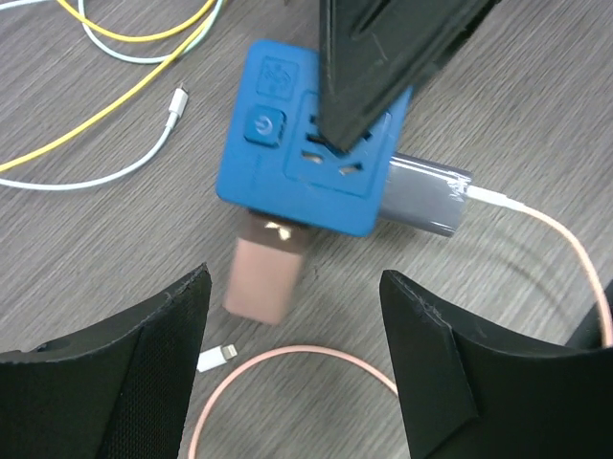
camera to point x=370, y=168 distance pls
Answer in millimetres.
Approximately 129 millimetres.
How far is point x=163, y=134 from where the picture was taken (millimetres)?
Its depth is about 216 millimetres.
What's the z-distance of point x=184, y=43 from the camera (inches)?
Point x=184, y=43 sits about 9.0 inches away.
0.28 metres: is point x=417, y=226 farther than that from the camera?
no
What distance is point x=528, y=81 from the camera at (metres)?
0.222 metres.
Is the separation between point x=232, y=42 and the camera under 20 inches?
yes
